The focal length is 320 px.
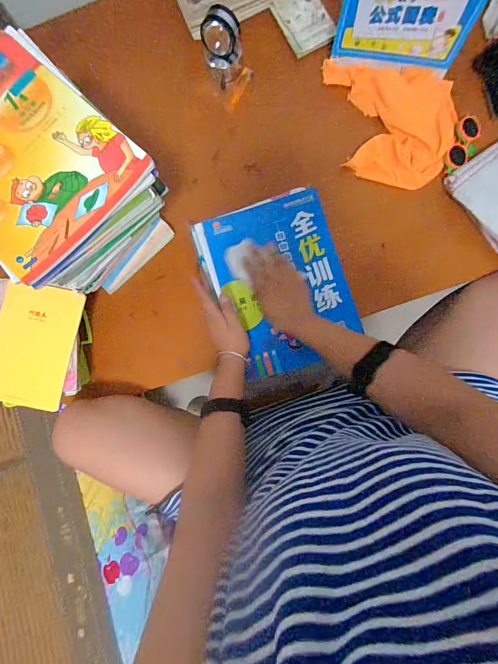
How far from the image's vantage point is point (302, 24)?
597 mm

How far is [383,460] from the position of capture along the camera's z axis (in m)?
0.271

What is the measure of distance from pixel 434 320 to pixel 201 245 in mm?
478

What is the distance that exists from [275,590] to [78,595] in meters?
0.904

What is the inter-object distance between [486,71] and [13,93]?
774 mm

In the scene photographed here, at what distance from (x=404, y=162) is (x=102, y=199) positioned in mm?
515

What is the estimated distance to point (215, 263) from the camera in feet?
1.803

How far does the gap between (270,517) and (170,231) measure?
502 millimetres

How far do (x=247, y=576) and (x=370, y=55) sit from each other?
0.794 metres

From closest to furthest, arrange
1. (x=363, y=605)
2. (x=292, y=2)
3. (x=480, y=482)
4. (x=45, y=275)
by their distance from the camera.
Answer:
1. (x=363, y=605)
2. (x=480, y=482)
3. (x=45, y=275)
4. (x=292, y=2)

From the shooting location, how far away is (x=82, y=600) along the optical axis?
80.4 cm

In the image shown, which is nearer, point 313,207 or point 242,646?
point 242,646

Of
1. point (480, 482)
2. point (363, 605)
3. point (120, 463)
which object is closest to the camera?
point (363, 605)

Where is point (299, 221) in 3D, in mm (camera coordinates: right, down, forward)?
(85, -194, 554)

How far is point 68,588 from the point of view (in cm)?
80.1

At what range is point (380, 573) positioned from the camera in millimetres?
202

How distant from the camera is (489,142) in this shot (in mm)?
572

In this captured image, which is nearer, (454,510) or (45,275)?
(454,510)

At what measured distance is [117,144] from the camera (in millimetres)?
371

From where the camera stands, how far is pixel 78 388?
52.2 centimetres

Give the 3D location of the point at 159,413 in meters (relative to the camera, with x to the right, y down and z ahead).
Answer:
(-0.170, 0.152, 0.586)

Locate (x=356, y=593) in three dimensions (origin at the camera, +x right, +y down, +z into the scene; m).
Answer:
(0.064, 0.157, 0.198)

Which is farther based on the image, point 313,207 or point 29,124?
point 313,207
